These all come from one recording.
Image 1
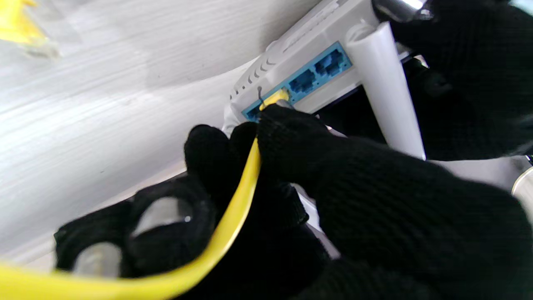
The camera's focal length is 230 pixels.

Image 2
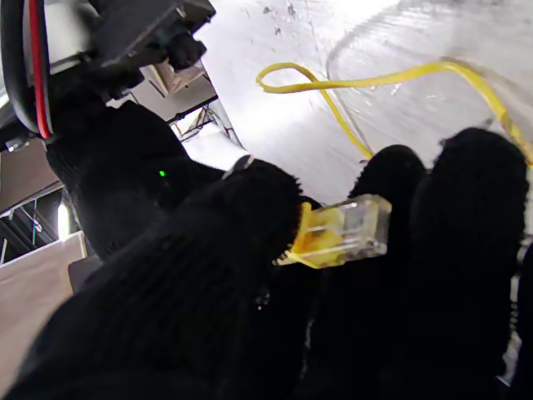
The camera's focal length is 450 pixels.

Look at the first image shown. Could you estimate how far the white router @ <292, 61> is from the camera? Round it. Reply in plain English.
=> About 0.11 meters from the camera.
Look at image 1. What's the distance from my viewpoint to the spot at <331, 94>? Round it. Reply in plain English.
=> It's about 0.11 meters away.
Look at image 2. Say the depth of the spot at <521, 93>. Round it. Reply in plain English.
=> Roughly 0.19 meters.
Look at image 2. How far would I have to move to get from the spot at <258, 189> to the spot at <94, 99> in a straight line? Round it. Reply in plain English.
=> It comes to 0.14 meters.
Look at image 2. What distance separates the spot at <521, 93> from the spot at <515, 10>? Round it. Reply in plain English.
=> It's about 0.04 meters.
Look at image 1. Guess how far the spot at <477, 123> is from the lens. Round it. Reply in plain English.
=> Looks like 0.10 meters.
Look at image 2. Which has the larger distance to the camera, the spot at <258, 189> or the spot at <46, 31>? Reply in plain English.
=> The spot at <46, 31> is further.
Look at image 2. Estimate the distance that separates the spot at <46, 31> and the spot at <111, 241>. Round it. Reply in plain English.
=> roughly 0.08 meters
